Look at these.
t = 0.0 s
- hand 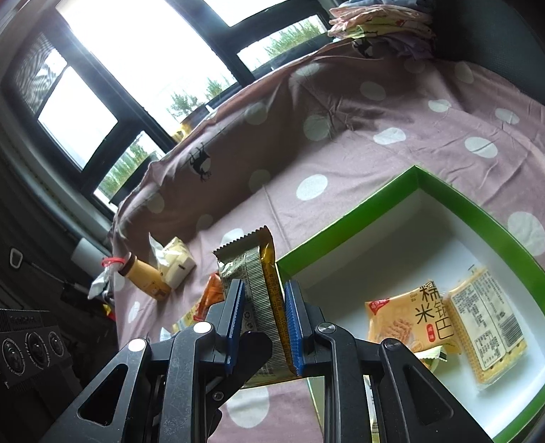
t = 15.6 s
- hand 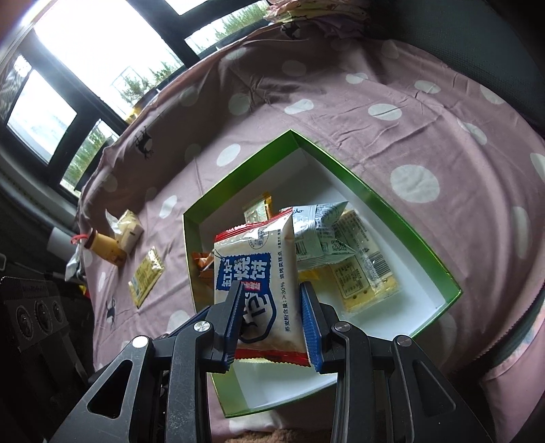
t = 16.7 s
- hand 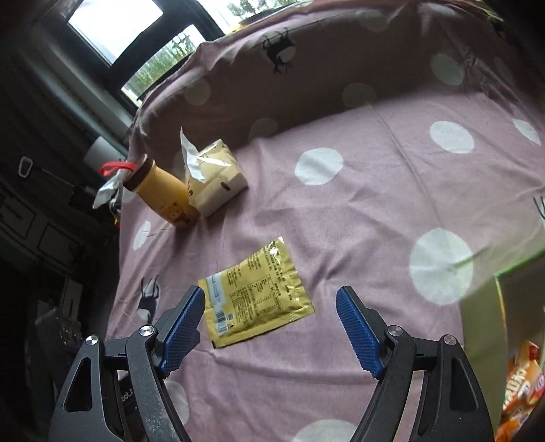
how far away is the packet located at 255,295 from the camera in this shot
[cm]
~21 cm.
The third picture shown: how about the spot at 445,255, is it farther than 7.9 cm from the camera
Yes.
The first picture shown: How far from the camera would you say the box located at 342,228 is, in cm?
~23 cm.
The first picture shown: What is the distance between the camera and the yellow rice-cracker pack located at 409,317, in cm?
~15 cm.
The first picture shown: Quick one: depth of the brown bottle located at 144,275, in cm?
~44 cm.
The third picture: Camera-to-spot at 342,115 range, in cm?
~30 cm.
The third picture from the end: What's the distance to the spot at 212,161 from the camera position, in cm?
~57 cm.
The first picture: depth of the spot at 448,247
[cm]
~19 cm.
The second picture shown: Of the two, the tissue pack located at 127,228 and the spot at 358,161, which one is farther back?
The tissue pack located at 127,228.
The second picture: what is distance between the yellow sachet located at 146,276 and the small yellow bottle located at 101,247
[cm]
~22 cm.
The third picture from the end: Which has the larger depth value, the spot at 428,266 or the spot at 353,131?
The spot at 353,131.
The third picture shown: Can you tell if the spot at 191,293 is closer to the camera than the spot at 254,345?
Yes.
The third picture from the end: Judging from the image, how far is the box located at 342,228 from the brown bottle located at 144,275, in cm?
~45 cm.
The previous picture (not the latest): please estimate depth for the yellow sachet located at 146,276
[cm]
~39 cm.
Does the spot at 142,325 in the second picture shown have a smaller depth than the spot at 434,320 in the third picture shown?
No.
